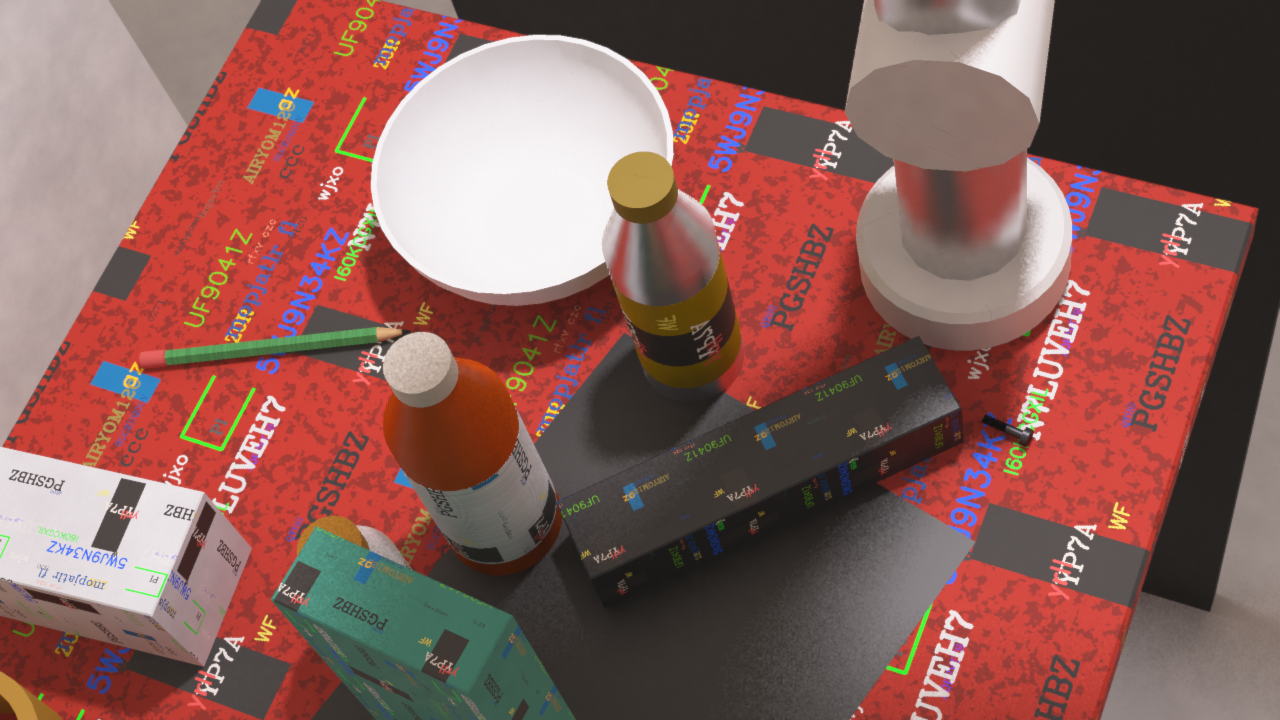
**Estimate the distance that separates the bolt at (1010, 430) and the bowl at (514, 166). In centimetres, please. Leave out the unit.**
31.2

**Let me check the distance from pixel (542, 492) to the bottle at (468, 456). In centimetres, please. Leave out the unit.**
8.2

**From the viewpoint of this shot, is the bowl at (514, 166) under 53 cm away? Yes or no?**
No

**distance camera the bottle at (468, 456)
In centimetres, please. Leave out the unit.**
88.9

